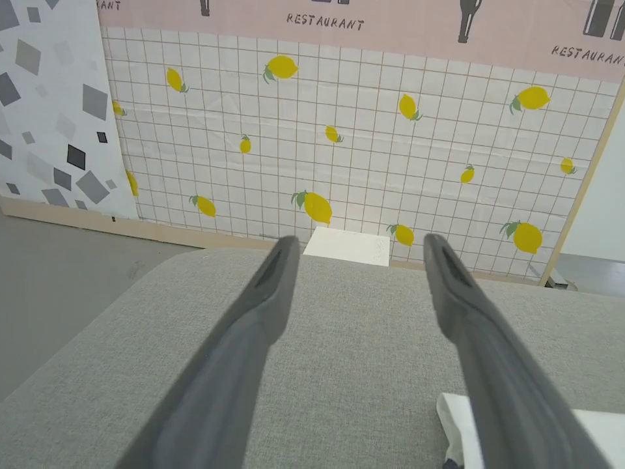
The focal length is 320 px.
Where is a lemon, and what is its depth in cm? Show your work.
Location: (533, 98)
Endpoints: (511, 101), (547, 95)
Size in the image = √((547 - 511)² + (101 - 95)²) = 36 px
True size ≈ 8.3 cm
Depth = focal length · true size / size in the image = 320 · 8.3 / 36 = 73.8 cm
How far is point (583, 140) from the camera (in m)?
0.77
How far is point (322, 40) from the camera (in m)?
0.74
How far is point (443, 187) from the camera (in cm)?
86.2
